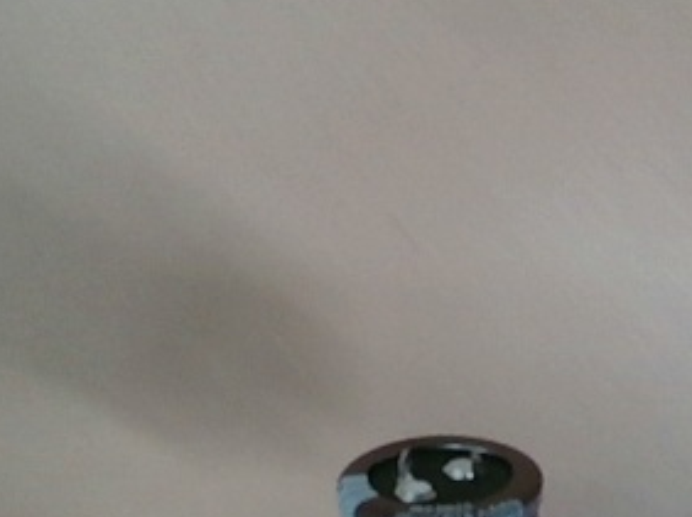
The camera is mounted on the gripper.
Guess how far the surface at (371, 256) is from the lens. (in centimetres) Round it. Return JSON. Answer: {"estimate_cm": 23}
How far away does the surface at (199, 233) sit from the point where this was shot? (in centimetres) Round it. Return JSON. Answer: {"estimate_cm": 22}
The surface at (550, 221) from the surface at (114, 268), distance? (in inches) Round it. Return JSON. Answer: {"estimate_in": 4}
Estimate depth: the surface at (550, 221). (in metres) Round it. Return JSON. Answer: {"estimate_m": 0.22}
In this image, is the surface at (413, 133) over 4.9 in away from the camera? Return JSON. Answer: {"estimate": true}
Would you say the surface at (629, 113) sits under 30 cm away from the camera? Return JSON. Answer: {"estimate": true}
